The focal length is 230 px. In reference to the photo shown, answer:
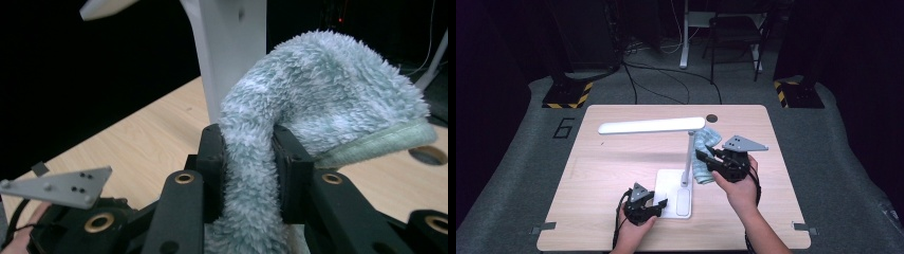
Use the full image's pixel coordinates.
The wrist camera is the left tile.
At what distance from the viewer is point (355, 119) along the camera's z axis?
92 millimetres

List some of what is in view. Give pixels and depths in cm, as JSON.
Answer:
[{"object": "fluffy blue cloth", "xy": [318, 106], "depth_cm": 9.7}]

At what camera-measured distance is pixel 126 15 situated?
1.070 meters

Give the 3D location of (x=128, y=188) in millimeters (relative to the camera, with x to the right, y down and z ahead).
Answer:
(-160, 105, 386)

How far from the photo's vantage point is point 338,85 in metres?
0.093

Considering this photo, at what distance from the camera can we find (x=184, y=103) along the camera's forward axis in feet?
1.913

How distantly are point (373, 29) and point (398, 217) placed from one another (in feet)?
6.226

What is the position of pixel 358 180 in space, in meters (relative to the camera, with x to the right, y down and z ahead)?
(0.200, 0.080, 0.339)

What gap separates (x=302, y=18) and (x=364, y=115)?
1.810 meters

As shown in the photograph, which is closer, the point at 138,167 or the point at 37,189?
the point at 37,189

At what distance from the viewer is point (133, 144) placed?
47.7cm

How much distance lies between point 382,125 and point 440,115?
1.713m

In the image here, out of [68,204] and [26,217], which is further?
[26,217]

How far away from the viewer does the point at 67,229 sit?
216mm

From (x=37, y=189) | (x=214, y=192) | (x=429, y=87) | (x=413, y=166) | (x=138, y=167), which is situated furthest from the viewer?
(x=429, y=87)

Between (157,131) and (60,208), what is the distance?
0.298 metres

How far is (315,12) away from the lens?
1.642 meters

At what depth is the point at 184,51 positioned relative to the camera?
1379mm
